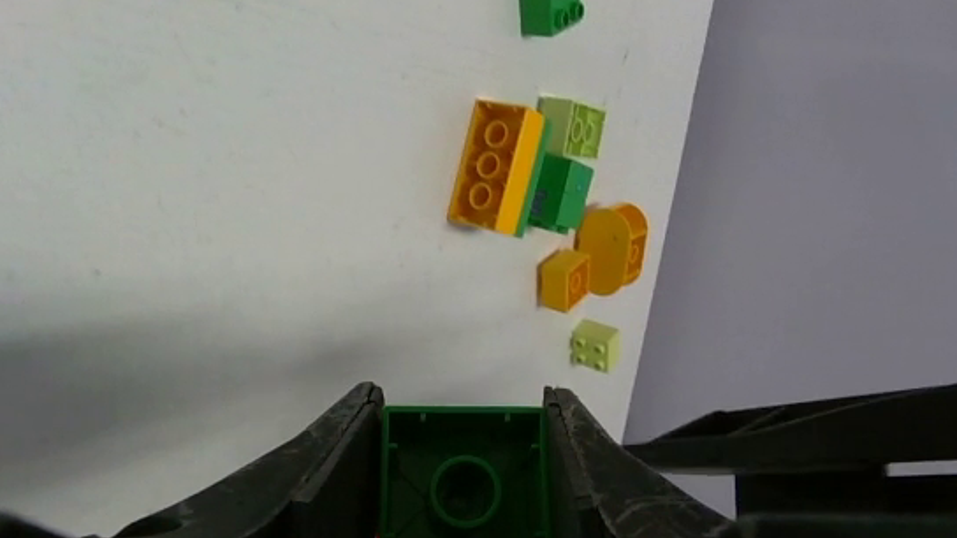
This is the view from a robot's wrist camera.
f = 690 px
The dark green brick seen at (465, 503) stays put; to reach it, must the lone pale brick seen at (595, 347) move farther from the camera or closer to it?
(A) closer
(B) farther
A

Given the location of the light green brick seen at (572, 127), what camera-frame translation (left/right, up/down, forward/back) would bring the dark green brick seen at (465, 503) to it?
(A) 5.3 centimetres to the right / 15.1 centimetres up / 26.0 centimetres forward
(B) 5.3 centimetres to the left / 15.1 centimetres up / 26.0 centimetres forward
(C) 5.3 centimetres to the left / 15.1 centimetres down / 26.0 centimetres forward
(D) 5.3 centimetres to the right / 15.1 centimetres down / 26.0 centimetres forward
A

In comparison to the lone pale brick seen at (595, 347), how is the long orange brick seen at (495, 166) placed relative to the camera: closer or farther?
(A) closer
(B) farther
A

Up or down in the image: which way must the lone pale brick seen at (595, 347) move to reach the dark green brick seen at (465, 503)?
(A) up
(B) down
B

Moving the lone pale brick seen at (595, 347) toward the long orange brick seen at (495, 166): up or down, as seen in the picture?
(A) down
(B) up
B

